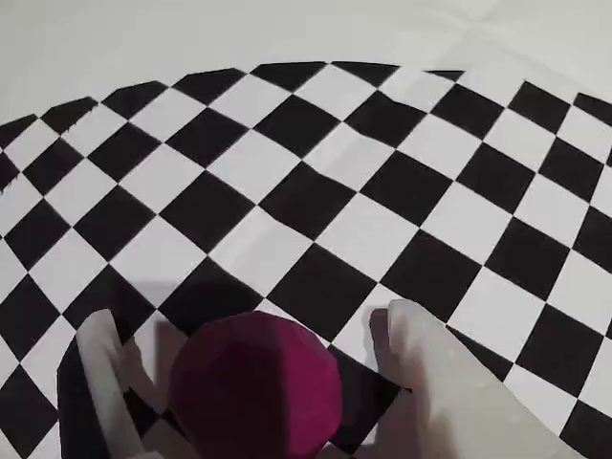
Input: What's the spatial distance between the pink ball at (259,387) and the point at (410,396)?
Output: 43 mm
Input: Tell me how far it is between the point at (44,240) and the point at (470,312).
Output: 124 mm
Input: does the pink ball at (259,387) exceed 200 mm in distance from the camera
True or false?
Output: false
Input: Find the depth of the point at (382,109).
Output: 166 mm
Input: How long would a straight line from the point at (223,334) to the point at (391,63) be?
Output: 124 mm
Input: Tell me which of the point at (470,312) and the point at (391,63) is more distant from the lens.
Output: the point at (391,63)
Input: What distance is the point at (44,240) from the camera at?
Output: 134 mm
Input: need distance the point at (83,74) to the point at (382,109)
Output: 122 mm
